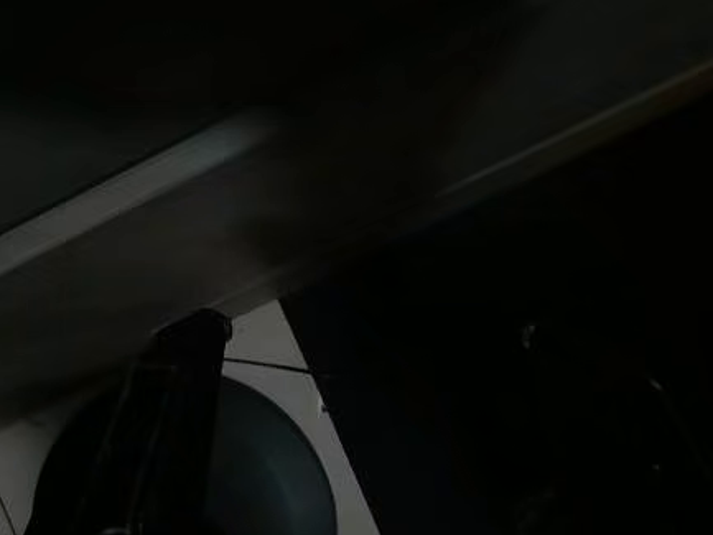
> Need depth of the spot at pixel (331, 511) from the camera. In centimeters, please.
about 69.4 centimeters
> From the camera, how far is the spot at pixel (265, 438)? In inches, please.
about 28.5 inches
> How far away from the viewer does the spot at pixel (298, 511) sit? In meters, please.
about 0.699 meters
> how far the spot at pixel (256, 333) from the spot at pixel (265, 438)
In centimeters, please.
about 11.4 centimeters
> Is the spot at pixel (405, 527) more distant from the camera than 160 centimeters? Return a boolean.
false
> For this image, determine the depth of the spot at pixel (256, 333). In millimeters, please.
about 734 millimeters
